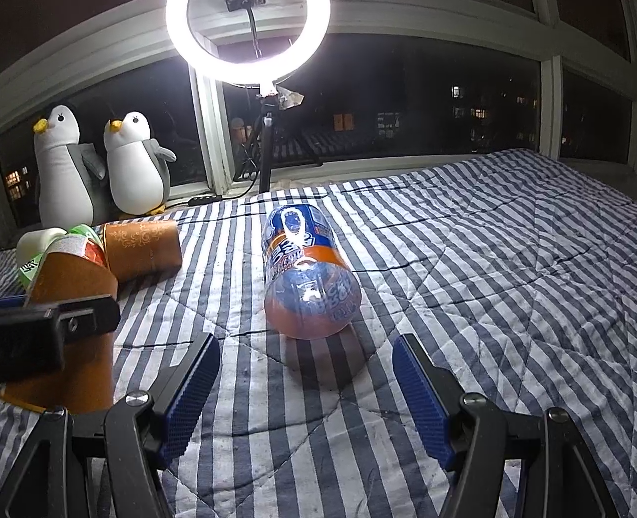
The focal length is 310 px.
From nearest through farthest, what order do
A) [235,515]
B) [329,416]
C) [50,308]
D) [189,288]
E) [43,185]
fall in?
[50,308]
[235,515]
[329,416]
[189,288]
[43,185]

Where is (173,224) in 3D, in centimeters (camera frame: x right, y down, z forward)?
(-15.9, -3.8, 31.3)

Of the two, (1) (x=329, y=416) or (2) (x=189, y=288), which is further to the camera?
(2) (x=189, y=288)

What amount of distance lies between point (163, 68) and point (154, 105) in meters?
0.084

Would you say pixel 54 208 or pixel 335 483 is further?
pixel 54 208

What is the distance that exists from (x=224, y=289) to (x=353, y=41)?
555mm

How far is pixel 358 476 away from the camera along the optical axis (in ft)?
0.424

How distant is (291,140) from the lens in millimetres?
618

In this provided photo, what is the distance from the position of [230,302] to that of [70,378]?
175mm

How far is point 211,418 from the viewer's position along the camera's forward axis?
0.164 metres

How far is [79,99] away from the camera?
0.467 meters

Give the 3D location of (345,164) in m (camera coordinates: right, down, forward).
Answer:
(0.060, -0.202, 0.641)

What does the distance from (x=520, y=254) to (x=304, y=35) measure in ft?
1.394

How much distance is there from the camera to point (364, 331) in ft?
0.733

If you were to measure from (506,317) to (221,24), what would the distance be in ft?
1.970

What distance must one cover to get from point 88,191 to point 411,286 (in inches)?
23.65

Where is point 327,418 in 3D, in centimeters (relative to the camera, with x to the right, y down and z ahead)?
(0.6, 9.3, 16.4)

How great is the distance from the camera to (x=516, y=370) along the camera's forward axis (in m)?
0.169

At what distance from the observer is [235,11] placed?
406 millimetres

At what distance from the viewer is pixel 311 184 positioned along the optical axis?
23.38 inches

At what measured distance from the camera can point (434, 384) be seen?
0.270 ft

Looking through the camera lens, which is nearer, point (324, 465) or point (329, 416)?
point (324, 465)

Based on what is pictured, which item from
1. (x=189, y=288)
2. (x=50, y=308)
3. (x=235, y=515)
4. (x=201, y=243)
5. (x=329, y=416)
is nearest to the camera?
(x=50, y=308)
